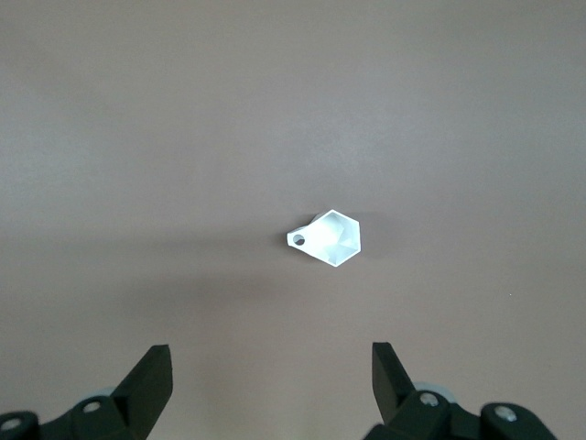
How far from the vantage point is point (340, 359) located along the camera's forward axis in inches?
25.88

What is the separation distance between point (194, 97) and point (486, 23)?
1.653 ft

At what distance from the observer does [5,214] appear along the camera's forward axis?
2.051 feet

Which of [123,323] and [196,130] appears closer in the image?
[196,130]

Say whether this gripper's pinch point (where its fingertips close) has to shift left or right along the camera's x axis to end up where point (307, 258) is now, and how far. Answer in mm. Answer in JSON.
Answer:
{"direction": "right", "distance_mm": 32}

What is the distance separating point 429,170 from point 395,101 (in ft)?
0.44

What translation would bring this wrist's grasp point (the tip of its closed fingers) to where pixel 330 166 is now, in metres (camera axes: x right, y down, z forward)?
(0.071, -0.155, 0.450)

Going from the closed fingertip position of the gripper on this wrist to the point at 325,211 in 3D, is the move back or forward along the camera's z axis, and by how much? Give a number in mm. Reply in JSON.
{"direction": "forward", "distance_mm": 460}

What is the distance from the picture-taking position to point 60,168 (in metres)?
0.61

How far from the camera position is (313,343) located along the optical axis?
0.65m

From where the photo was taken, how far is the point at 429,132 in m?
0.61

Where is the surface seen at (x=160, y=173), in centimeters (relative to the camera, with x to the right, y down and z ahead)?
(-23.5, -8.3, 61.6)

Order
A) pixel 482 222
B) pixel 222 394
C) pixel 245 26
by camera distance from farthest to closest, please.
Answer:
pixel 222 394
pixel 482 222
pixel 245 26

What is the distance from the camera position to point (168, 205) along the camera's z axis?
62.3cm

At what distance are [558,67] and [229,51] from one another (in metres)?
0.56

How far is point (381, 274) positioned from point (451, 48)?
0.40 m

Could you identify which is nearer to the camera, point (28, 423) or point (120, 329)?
point (28, 423)

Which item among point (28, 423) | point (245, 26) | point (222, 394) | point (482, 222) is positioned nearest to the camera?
point (28, 423)

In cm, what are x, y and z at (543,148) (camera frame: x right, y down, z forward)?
(43.0, -12.6, 60.8)

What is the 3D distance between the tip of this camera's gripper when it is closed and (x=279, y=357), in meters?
0.53

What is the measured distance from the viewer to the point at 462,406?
667 mm

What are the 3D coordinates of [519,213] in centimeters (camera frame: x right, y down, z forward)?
(39.7, -1.5, 62.2)

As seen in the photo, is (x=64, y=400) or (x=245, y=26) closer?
(x=245, y=26)

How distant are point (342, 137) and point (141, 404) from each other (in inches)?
21.41

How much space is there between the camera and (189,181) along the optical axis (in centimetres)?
61.8

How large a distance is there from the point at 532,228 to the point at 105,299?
0.78m

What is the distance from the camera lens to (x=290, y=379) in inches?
26.09
